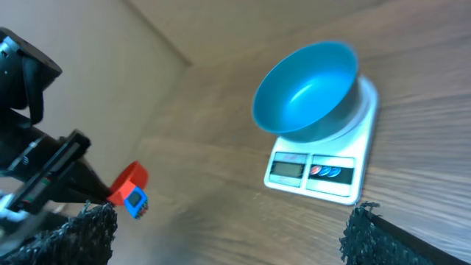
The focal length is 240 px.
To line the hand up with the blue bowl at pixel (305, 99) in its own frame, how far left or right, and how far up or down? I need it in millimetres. 123mm right, 51mm down
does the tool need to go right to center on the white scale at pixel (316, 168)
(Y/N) Y
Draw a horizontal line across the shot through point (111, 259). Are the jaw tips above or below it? above
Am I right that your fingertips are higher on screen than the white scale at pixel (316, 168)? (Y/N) N
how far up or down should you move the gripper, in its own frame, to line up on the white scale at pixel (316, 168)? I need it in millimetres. 127mm down
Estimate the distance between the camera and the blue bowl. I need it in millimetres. 420mm
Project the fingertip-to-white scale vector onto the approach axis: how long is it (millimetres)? 229mm
